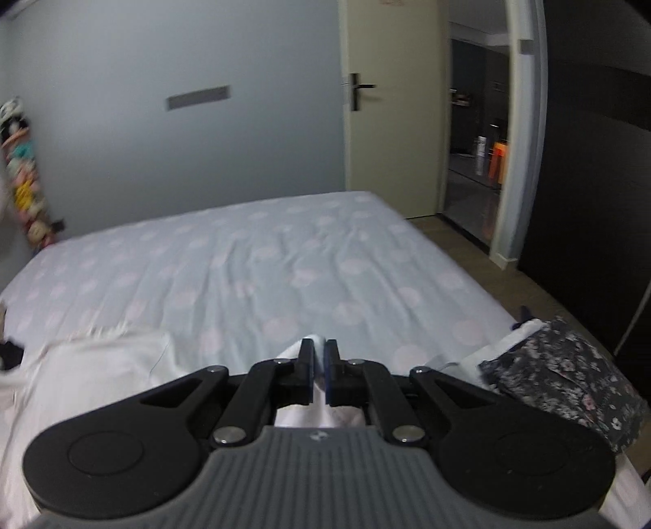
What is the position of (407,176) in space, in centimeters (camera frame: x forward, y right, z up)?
(204.0, 62.2, 67.7)

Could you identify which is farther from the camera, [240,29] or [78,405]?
[240,29]

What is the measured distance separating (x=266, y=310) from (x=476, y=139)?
3.957 metres

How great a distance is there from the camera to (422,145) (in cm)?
194.4

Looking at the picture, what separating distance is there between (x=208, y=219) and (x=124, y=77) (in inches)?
54.47

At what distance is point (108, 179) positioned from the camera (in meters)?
1.682

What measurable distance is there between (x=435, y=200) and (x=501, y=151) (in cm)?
125.2

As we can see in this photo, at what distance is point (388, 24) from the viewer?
1.443 meters

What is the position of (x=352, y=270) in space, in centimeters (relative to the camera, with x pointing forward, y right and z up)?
(78.7, 8.3, 0.1)

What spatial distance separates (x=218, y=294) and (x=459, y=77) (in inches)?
154.33

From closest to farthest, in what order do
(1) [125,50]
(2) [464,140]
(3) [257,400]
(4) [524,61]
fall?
(3) [257,400]
(4) [524,61]
(1) [125,50]
(2) [464,140]

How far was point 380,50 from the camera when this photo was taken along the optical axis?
153.2cm

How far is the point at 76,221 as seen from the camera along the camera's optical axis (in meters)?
1.757

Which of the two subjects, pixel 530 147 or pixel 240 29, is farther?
pixel 240 29

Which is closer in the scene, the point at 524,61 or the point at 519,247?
the point at 524,61

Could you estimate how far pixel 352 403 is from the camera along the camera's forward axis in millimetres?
87

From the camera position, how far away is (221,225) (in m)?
1.093

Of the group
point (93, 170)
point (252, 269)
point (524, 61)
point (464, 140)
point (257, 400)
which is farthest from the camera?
point (464, 140)

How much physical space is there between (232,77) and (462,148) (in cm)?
319.5

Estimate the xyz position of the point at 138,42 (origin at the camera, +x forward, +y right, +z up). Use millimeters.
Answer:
(1276, -1196, 1504)

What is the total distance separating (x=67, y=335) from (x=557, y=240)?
2041 millimetres

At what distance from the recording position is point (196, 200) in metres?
1.890

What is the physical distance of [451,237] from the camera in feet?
6.619
